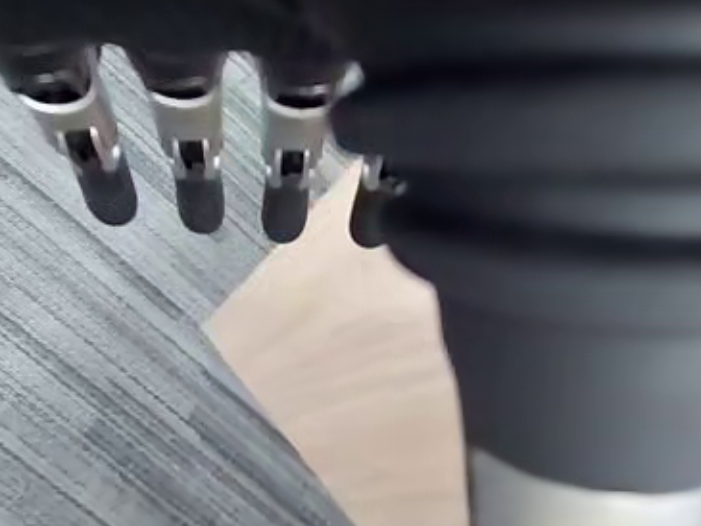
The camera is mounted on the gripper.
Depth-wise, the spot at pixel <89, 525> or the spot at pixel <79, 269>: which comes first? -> The spot at pixel <89, 525>
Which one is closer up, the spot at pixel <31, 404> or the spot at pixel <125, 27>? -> The spot at pixel <125, 27>
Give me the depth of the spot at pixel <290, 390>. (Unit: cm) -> 52.7 cm
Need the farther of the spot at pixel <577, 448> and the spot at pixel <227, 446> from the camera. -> The spot at pixel <227, 446>
